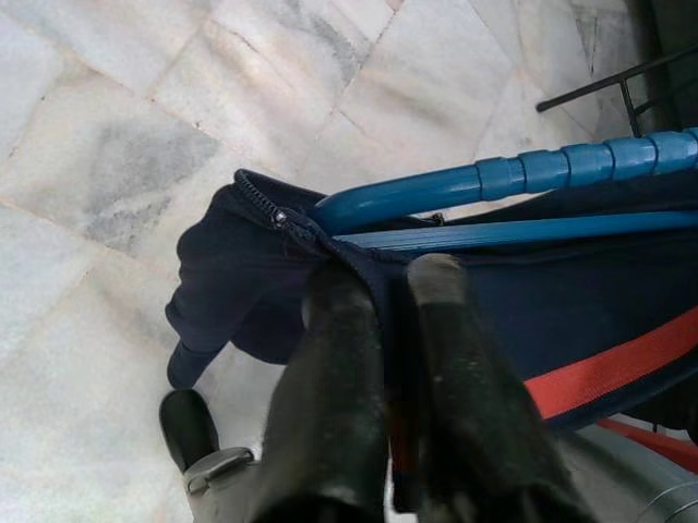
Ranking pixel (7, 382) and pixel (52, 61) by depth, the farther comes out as pixel (52, 61).
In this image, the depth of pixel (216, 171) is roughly 72.2 cm.
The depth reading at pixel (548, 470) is 6.4 cm.
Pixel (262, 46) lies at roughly 79.7 cm from the camera.
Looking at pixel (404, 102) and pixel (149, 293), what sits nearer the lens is pixel (149, 293).
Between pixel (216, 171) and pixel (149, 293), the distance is 22.4 cm.
